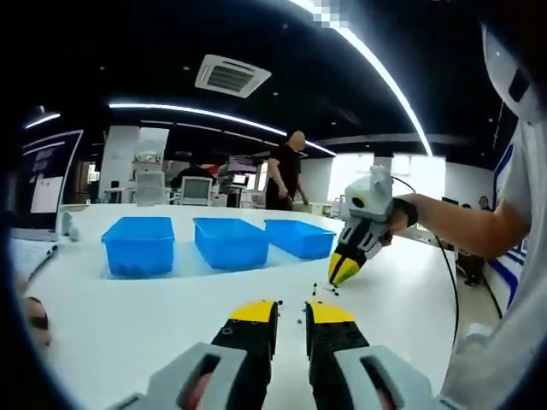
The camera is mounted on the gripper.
Is the spot at pixel (404, 190) located more distant from the camera compared to the spot at pixel (228, 248)? (yes/no)

yes

How far does the camera sit from the spot at pixel (328, 223)? [m] Tell me briefly.

1.02 m, roughly.

If I'm looking through this camera, how far away is the spot at pixel (322, 174)? [m] Tell me briefly.

Depth: 5.43 m.

Which would the camera see as farther away: the spot at pixel (381, 179) or the spot at pixel (434, 179)? Tell me briefly.

That would be the spot at pixel (434, 179).

For this image, determine the depth of the spot at pixel (350, 131). [m] Tell me briefly.

About 3.70 m.

how far away is the spot at pixel (228, 248) from the spot at pixel (381, 179)
[m] Tell me briefly.

Best guess: 0.27 m.

